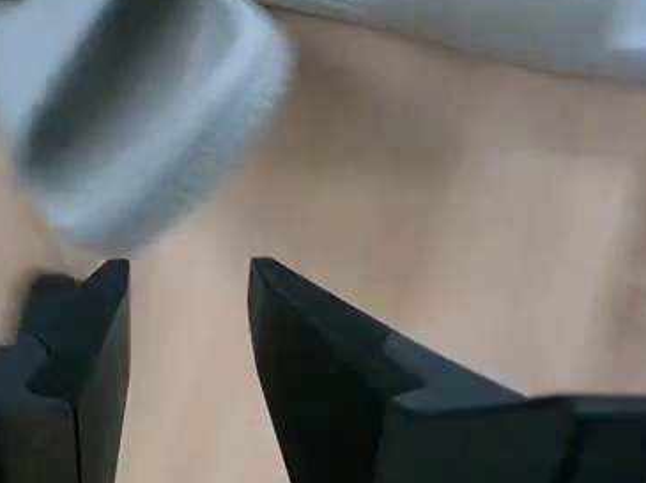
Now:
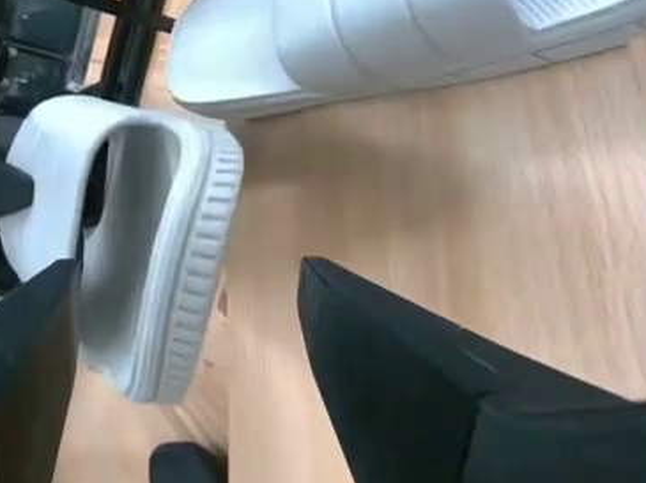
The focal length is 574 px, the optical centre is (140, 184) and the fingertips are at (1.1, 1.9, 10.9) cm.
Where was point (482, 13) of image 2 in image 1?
[583, 12]
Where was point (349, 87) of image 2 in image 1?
[402, 19]
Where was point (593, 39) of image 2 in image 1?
[642, 73]
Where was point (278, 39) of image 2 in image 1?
out of view
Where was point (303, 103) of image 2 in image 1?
[329, 12]
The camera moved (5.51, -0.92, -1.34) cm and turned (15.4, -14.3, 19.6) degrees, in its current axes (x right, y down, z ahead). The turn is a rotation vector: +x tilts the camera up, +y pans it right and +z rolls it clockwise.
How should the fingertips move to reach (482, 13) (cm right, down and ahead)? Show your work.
Same point in image 1: (583, 12)
Lens distortion: small
Without the rotation = (583, 12) rotated by (-15.4, 14.3, -19.6) degrees = (731, -36)
Parallax in x = 731 - 482 = 249 px
Pixels from centre = 731 - 140 = 591 px
Depth = (focal length * move right - pixels from centre * move ahead) / parallax = (574 * 5.51 - 591 * (-1.34)) / 249 = (3162.74 - (-791.94)) / 249 = 3954.68 / 249 = 15.9 cm
Right of the camera = (x - centre x) * depth / focal length = (482 - 140) * 15.9 / 574 = 9.5 cm
Down from the camera = (y - centre y) * depth / focal length = (13 - 184) * 15.9 / 574 = -4.7 cm
Offset = (right, down, depth) - fingertips = (9.5, -4.7, 15.9) - (1.1, 1.9, 10.9) = (8.4, -6.6, 5.0) cm
Between the fingers? no
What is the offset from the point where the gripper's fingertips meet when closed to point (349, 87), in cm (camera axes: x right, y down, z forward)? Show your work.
Same point in image 1: (402, 19)
Lens distortion: small
Without the rotation = (402, 19) rotated by (-15.4, 14.3, -19.6) degrees = (519, 55)
Parallax in x = 519 - 349 = 170 px
Pixels from centre = 519 - 140 = 379 px
Depth = (focal length * move right - pixels from centre * move ahead) / parallax = (574 * 5.51 - 379 * (-1.34)) / 170 = (3162.74 - (-507.86)) / 170 = 3670.6 / 170 = 21.6 cm
Right of the camera = (x - centre x) * depth / focal length = (349 - 140) * 21.6 / 574 = 7.9 cm
Down from the camera = (y - centre y) * depth / focal length = (87 - 184) * 21.6 / 574 = -3.7 cm
Offset = (right, down, depth) - fingertips = (7.9, -3.7, 21.6) - (1.1, 1.9, 10.9) = (6.8, -5.6, 10.7) cm
Between the fingers? no
